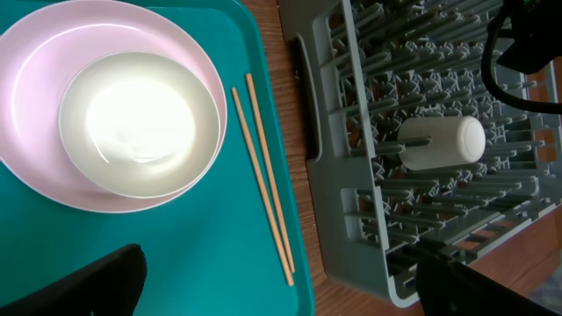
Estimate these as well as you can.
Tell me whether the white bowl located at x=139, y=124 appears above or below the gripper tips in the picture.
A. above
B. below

A. above

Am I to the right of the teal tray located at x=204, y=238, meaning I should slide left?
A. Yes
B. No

A. Yes

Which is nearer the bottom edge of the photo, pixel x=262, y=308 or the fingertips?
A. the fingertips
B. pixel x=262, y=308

B. pixel x=262, y=308

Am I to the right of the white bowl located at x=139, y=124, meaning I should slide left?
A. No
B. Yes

B. Yes

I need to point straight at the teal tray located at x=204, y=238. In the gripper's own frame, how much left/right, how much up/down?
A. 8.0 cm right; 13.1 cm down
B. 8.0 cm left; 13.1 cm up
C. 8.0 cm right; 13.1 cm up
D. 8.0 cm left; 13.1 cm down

D. 8.0 cm left; 13.1 cm down

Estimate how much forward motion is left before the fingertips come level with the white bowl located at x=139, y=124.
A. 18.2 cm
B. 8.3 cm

A. 18.2 cm

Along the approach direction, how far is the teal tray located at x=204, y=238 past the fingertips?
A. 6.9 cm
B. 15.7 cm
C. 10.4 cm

B. 15.7 cm

